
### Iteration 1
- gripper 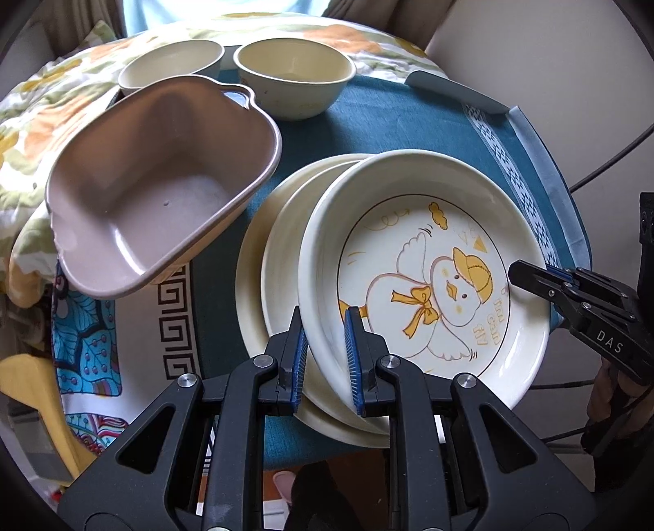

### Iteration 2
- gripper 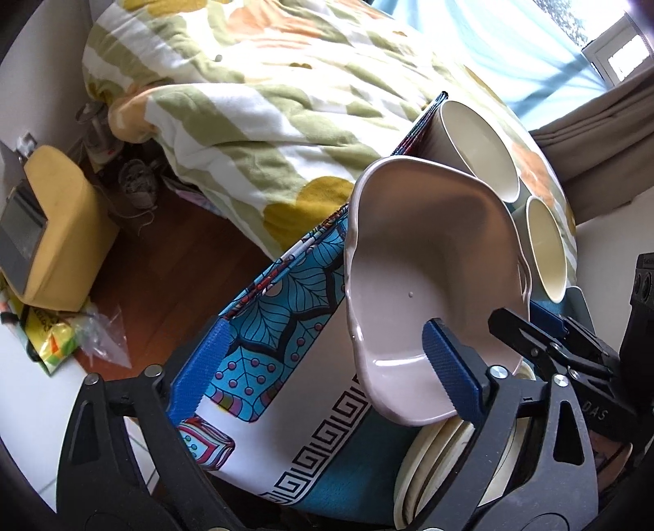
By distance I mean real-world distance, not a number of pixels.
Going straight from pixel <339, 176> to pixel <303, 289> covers 31.8 centimeters.
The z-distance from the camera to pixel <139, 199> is 75.8 centimeters.
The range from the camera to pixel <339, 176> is 43.5 centimeters.
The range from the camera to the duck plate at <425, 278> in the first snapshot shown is 14.3 centimeters.
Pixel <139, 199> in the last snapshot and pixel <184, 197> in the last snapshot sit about 19.3 centimeters from each other.
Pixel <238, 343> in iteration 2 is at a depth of 13.8 centimeters.
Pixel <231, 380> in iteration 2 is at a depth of 13.0 centimeters.
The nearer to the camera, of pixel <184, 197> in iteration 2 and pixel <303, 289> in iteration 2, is pixel <303, 289> in iteration 2.
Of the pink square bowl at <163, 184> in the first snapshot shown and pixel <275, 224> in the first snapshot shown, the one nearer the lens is pixel <275, 224> in the first snapshot shown.
